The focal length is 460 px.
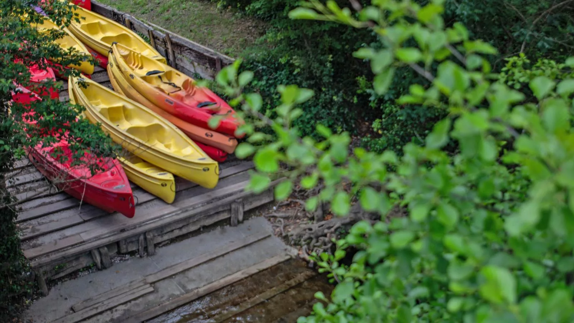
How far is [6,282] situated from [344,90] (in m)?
6.22

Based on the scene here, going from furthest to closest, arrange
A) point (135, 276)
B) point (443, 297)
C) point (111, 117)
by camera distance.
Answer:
point (111, 117)
point (135, 276)
point (443, 297)

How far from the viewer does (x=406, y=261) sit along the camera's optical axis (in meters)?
1.54

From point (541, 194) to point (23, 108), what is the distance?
5.22 meters

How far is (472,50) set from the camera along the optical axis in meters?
1.50

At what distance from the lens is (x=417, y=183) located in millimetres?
1478

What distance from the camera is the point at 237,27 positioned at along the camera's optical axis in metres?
10.6

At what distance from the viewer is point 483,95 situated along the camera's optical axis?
140 cm

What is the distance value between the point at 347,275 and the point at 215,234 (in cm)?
553

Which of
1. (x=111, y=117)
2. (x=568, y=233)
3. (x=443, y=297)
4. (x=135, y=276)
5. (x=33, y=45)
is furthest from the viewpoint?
(x=111, y=117)

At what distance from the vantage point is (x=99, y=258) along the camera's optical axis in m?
6.55

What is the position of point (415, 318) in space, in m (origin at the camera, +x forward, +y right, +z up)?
(2.16, 0.61, -0.74)

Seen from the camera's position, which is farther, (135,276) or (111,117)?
(111,117)

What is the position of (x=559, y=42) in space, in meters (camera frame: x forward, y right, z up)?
(5.70, 3.40, 1.48)

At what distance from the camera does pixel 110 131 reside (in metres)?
7.71

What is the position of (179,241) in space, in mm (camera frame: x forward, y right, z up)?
(7312, -1723, -1281)

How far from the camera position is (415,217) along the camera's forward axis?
1.37m

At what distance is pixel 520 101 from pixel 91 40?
887cm

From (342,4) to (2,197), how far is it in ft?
19.8

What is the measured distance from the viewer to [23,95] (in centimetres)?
784

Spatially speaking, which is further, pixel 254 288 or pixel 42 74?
pixel 42 74

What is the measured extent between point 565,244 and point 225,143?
7.02m

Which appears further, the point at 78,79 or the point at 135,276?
the point at 78,79
